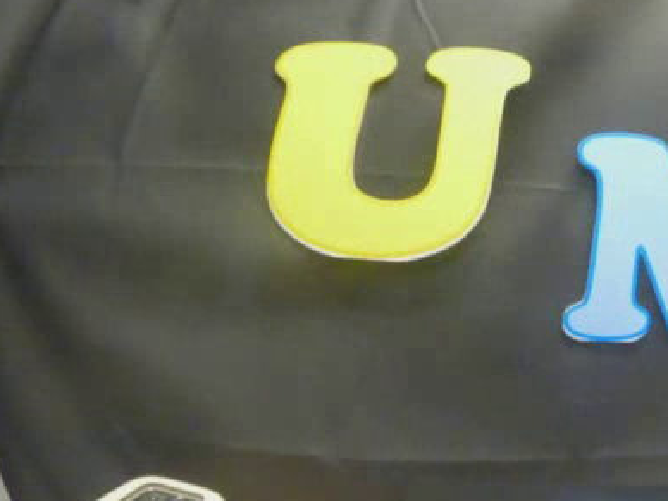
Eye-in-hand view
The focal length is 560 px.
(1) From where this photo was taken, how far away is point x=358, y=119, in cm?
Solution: The depth is 72.1 cm.
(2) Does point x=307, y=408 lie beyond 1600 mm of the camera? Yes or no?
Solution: No.
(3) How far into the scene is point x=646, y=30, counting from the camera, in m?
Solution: Looks like 0.639 m.
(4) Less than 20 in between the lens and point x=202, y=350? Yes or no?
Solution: No.
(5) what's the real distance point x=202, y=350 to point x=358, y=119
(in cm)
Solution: That's roughly 39.9 cm.
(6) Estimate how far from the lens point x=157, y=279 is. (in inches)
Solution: About 30.1 in from the camera.
